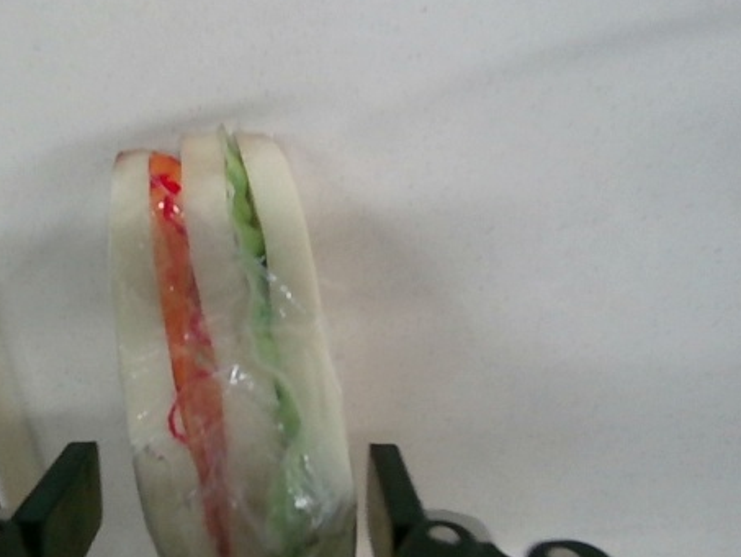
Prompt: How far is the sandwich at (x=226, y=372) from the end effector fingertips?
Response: 3.5 centimetres

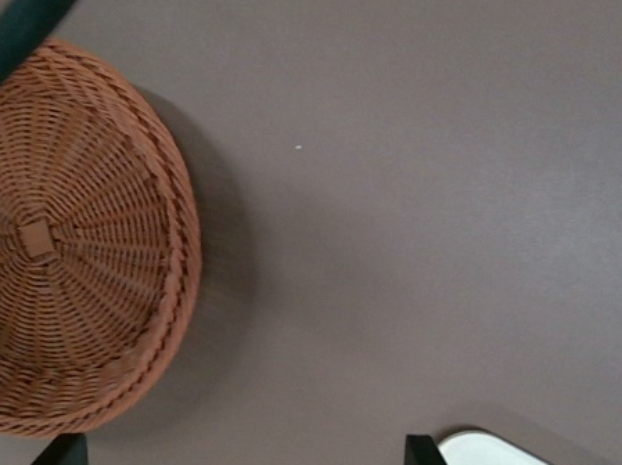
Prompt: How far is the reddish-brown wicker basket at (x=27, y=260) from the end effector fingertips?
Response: 33.7 centimetres

